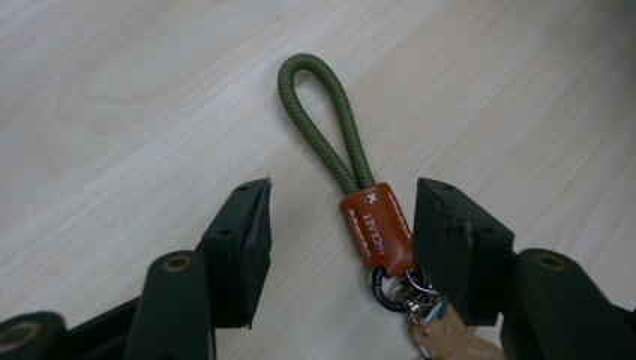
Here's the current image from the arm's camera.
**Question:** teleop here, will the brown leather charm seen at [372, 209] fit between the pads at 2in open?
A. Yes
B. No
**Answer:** A

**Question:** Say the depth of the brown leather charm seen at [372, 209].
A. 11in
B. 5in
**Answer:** B

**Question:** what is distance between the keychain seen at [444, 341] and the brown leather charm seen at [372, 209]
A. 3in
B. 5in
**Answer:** A

